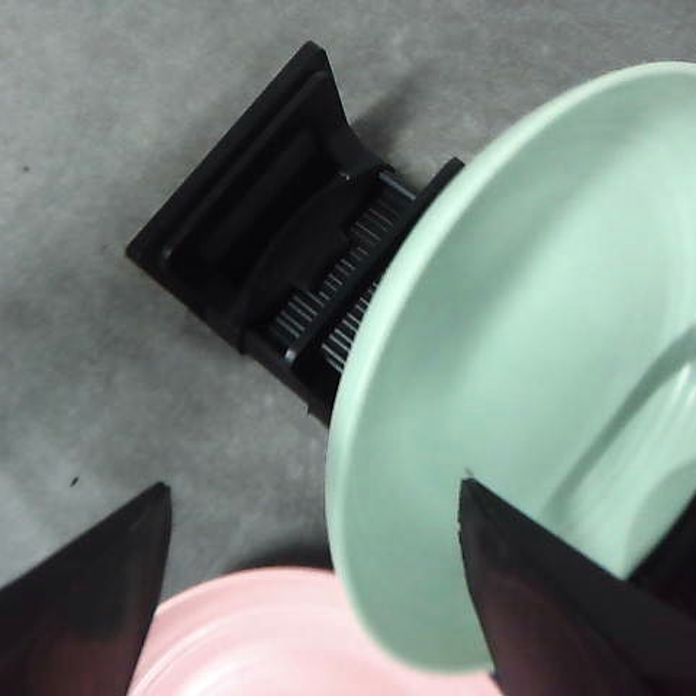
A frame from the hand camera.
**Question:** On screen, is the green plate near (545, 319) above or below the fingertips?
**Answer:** above

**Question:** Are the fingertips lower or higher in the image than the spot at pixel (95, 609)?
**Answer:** higher

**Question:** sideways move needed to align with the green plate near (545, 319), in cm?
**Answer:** 7.6 right

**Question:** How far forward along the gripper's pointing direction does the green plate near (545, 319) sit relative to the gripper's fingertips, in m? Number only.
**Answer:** 0.098

